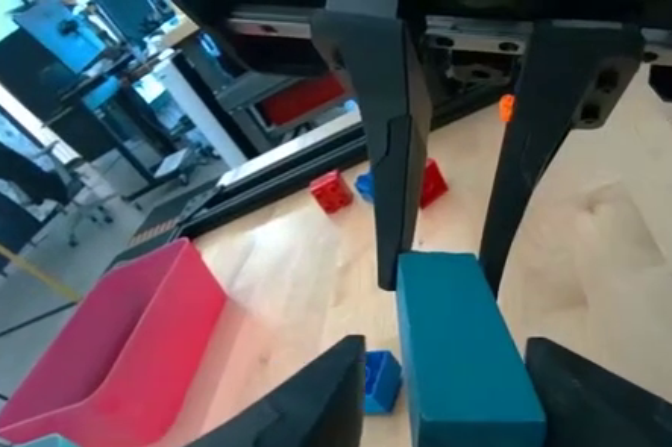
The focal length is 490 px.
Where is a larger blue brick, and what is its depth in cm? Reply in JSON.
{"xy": [478, 418], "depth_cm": 8.7}
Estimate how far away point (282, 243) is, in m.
0.51
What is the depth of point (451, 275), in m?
0.14
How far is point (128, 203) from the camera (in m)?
3.84
